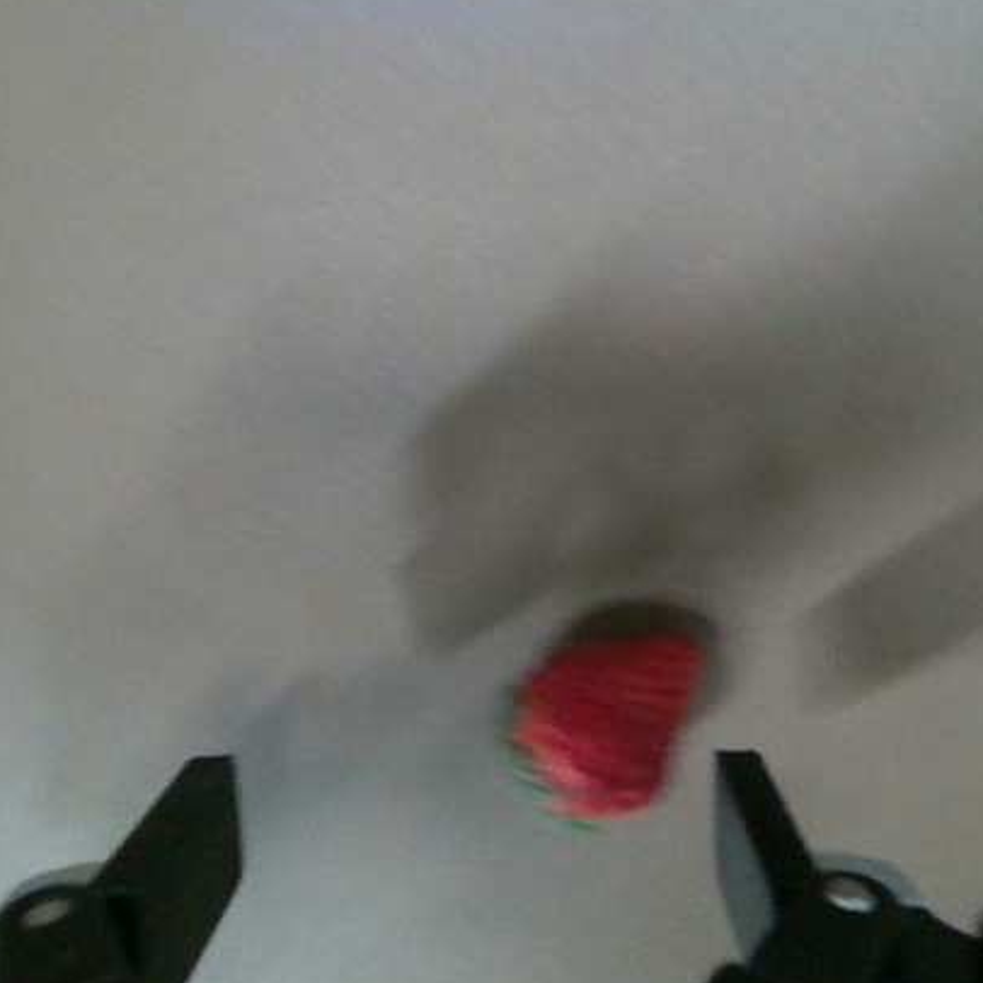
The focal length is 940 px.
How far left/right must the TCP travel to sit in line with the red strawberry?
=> Right 0.021 metres
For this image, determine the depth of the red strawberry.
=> Roughly 0.159 metres
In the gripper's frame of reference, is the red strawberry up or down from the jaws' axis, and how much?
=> Up 0.014 metres
